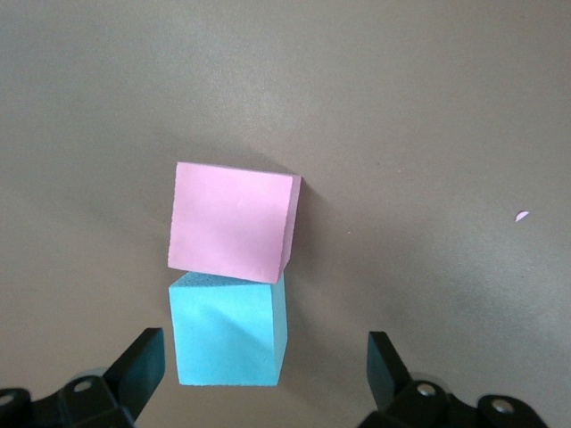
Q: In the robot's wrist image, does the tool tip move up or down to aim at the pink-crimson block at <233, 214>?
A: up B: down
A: A
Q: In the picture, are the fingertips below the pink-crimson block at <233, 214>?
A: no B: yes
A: B
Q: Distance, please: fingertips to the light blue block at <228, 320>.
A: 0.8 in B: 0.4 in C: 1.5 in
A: C
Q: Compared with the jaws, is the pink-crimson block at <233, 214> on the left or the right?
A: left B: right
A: A
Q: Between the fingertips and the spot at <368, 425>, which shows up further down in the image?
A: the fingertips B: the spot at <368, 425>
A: B
